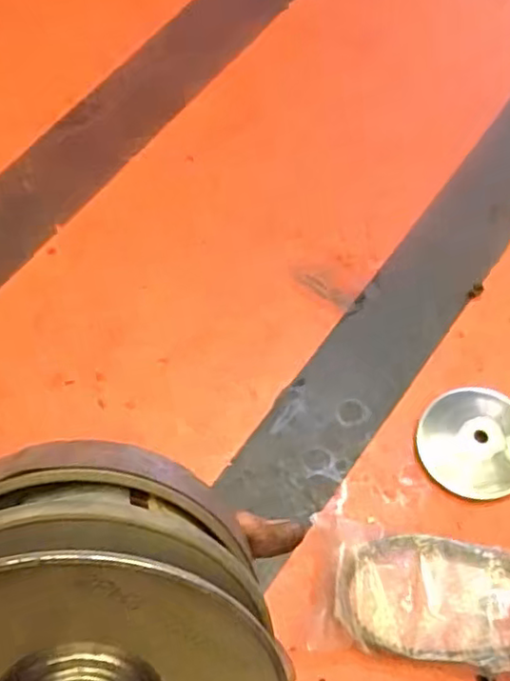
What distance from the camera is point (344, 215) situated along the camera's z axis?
773 mm

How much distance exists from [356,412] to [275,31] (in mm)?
517

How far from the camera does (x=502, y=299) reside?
708 millimetres

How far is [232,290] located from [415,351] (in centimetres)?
20.3

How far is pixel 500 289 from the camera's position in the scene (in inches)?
28.12

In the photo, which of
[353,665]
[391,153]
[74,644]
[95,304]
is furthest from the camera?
[391,153]

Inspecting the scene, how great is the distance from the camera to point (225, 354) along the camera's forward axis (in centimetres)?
67.1

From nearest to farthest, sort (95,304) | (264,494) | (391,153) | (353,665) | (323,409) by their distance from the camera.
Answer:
1. (353,665)
2. (264,494)
3. (323,409)
4. (95,304)
5. (391,153)

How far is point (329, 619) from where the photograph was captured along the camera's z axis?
484 millimetres

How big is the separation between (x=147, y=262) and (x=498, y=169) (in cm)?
42.8

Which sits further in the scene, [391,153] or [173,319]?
[391,153]

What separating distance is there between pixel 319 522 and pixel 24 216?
1.611 feet

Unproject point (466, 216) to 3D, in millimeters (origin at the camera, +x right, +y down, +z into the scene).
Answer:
(241, -128, 775)

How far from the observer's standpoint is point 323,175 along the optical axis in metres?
0.804

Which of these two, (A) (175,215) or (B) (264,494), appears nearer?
(B) (264,494)

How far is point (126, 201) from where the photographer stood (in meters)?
0.776

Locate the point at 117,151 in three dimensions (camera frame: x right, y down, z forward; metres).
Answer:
(-0.158, -0.204, 0.837)

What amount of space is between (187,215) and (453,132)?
344mm

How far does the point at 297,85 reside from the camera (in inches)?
33.86

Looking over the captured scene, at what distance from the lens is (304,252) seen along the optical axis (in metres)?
0.740

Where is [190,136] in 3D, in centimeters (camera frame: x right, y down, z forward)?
(-7.2, -21.8, 82.6)

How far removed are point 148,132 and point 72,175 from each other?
0.355 feet

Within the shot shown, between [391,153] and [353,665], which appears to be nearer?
[353,665]
